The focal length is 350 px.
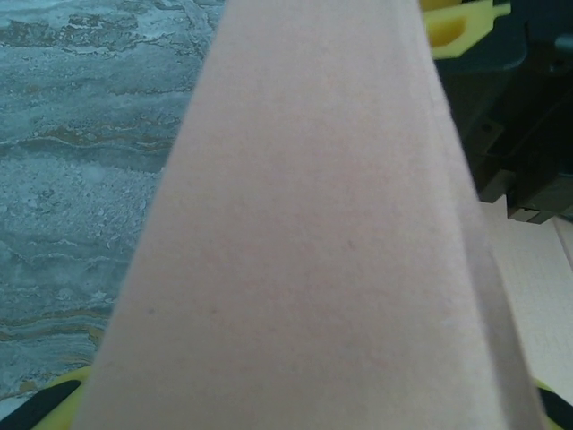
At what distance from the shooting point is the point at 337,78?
0.255ft

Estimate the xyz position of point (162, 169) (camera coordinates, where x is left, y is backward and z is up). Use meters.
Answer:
(0.083, -0.227, 0.030)

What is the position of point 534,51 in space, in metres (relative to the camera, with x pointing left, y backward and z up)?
(-0.060, -0.085, 0.040)

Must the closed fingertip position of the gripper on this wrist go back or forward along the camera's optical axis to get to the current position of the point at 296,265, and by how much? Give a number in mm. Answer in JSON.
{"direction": "back", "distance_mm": 39}

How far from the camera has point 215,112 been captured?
0.233 feet

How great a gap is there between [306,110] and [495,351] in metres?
0.05

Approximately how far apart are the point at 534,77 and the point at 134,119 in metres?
0.23

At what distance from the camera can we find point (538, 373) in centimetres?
25.1

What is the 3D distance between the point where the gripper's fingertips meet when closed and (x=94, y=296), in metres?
0.13

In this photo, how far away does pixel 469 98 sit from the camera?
0.304ft

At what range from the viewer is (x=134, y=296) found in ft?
0.17

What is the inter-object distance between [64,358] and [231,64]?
158 mm

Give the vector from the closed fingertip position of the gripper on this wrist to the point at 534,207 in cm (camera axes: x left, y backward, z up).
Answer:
(-7.6, -1.7, 3.8)

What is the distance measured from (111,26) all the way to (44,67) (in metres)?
0.07

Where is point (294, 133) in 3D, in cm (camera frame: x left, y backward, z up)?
(-0.1, -6.8, 1.6)

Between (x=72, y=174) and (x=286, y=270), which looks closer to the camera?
(x=286, y=270)

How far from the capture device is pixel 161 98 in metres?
0.26

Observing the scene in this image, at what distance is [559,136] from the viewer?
10.0 centimetres

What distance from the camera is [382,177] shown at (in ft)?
0.20

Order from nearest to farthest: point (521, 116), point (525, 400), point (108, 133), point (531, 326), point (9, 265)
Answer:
1. point (525, 400)
2. point (521, 116)
3. point (9, 265)
4. point (108, 133)
5. point (531, 326)

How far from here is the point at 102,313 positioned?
0.17 meters

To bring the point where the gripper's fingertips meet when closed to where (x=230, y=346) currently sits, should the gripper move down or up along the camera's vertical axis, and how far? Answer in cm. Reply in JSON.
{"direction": "up", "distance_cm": 1.7}

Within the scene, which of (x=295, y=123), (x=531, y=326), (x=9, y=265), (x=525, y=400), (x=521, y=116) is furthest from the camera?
(x=531, y=326)

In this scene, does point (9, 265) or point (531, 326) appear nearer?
point (9, 265)

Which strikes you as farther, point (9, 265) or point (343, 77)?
point (9, 265)

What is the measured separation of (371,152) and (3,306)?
18.5 cm

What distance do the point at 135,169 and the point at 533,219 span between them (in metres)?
0.21
